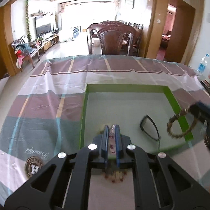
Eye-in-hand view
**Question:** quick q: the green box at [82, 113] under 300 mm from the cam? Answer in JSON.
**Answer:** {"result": true}

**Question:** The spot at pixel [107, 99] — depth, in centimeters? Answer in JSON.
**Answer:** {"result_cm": 32.2}

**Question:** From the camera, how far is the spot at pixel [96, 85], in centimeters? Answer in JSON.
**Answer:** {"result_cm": 29.1}

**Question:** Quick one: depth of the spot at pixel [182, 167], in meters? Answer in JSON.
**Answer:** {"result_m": 0.180}

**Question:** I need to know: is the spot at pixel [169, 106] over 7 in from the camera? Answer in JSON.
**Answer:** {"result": true}

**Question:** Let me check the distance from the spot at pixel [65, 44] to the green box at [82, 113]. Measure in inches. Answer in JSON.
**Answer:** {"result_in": 169.2}

